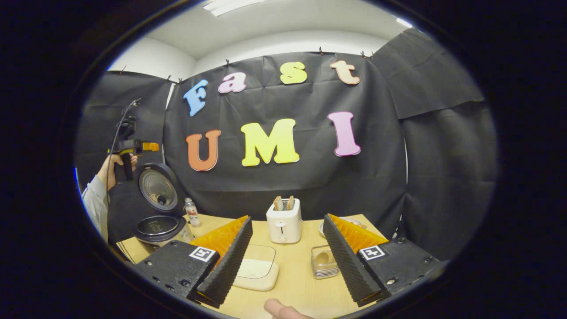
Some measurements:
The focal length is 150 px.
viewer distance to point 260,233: 23.9 inches
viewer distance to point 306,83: 33.6 inches
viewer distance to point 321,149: 31.7 inches
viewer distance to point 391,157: 28.9 inches
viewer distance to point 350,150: 30.5 inches
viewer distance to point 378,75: 29.7 inches
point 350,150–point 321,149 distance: 6.8 inches
